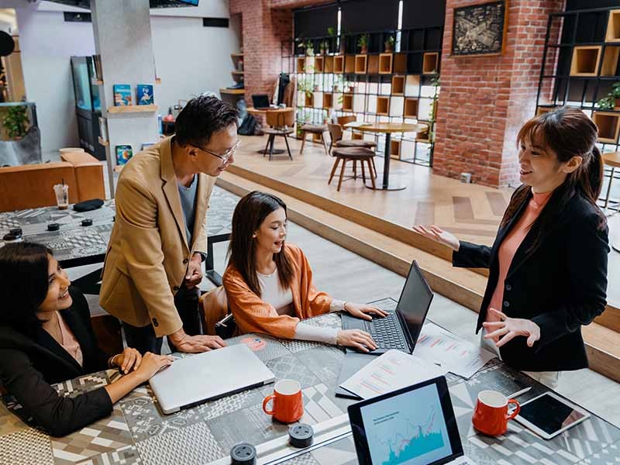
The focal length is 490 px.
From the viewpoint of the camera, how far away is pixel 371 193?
6.02 metres

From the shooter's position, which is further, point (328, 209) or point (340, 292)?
point (328, 209)

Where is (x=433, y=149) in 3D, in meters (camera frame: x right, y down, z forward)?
(1.78, -1.20, 7.11)

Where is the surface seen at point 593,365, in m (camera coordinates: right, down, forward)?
(1.68, 0.79, 2.93)

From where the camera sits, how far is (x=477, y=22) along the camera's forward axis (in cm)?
575

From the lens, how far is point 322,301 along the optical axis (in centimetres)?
204

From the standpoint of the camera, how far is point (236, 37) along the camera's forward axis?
11.8m

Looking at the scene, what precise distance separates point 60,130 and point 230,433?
10980 millimetres

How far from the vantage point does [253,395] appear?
1429 millimetres

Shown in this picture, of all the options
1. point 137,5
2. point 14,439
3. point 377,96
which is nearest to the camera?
point 14,439

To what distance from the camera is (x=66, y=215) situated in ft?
11.1

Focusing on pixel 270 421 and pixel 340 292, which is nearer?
pixel 270 421

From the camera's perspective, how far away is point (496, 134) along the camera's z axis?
5.86 metres

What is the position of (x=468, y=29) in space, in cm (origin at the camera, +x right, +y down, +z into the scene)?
(189, -243, 590)

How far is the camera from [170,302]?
1713 mm

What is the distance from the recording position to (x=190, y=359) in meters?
1.57

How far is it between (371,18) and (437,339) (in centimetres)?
765

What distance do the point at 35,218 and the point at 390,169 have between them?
5.10m

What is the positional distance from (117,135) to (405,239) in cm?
304

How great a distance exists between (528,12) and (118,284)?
5.40m

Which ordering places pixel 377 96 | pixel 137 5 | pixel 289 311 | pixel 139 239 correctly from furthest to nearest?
pixel 377 96, pixel 137 5, pixel 289 311, pixel 139 239

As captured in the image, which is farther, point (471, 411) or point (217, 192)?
point (217, 192)

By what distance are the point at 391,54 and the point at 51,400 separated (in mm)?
7489
